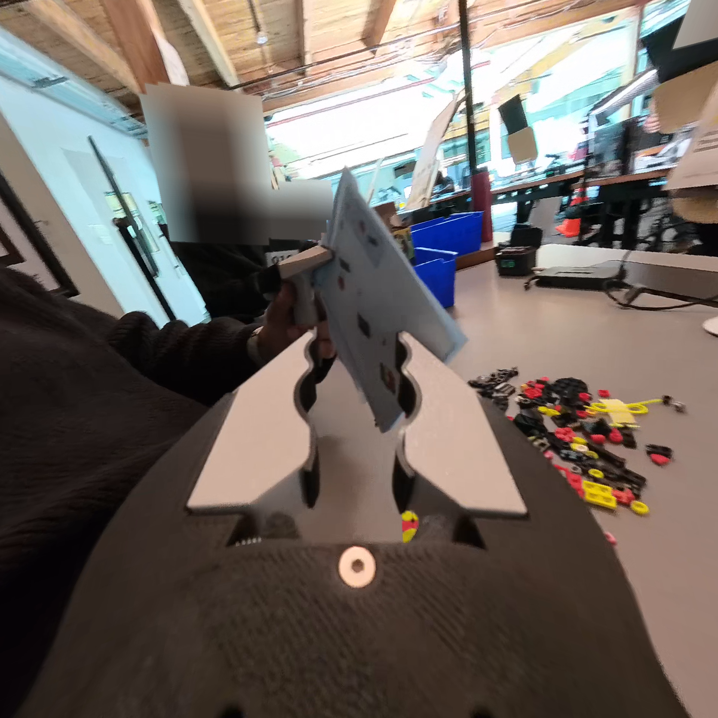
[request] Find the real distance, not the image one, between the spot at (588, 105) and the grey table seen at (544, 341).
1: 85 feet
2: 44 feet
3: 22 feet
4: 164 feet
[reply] 3
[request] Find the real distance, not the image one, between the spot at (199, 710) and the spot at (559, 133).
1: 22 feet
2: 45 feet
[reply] 1
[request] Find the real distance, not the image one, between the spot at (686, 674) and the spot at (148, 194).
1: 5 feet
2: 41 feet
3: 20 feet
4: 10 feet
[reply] 3
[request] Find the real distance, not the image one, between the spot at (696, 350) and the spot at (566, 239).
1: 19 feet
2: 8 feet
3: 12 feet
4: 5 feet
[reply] 3
